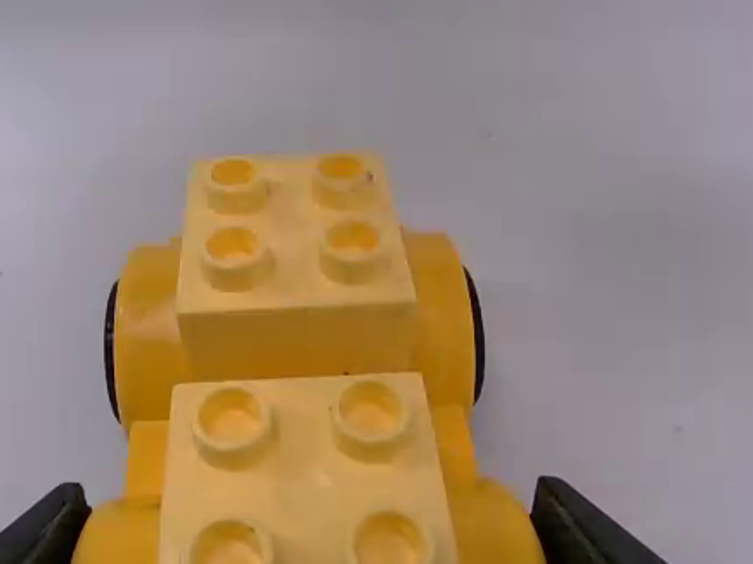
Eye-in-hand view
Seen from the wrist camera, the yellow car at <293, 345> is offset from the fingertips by 3 mm left.
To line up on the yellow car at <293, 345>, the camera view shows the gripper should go up.
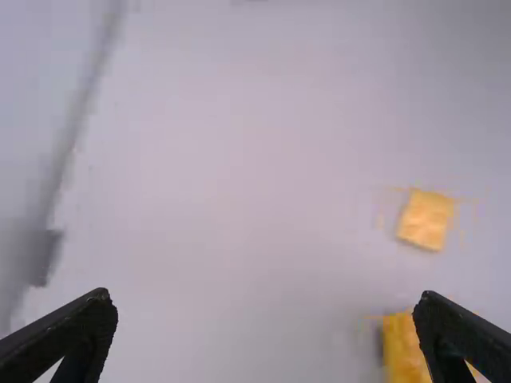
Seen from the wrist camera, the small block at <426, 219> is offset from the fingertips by 131 mm right.
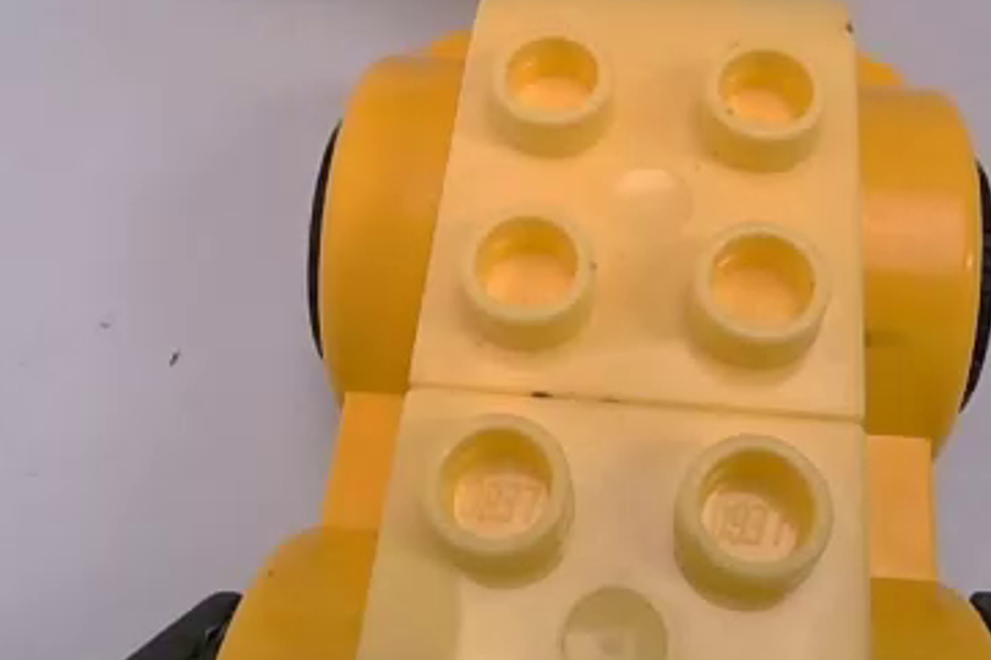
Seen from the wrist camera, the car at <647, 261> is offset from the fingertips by 4 mm right.
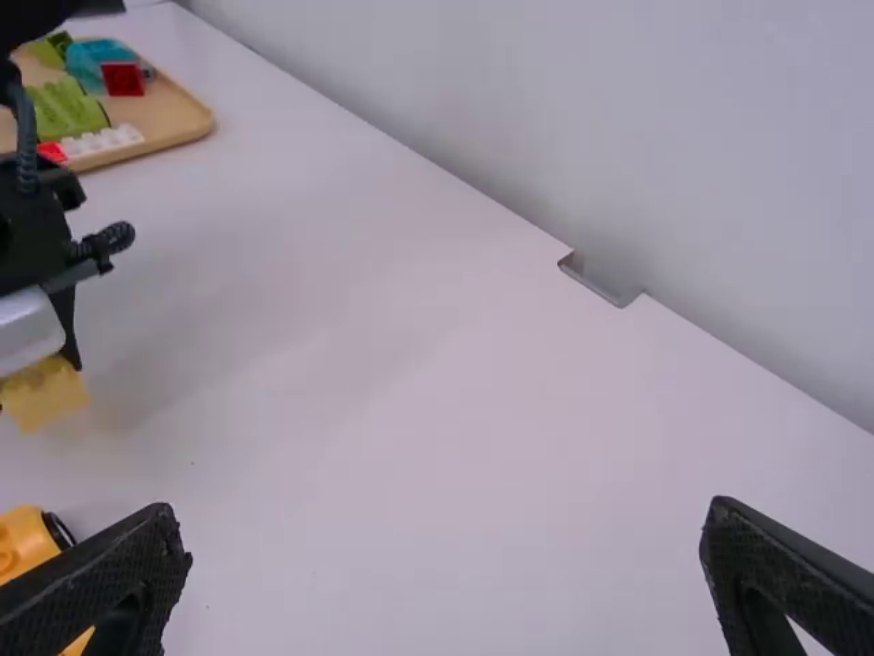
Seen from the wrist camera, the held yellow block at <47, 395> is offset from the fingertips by 195 mm left.
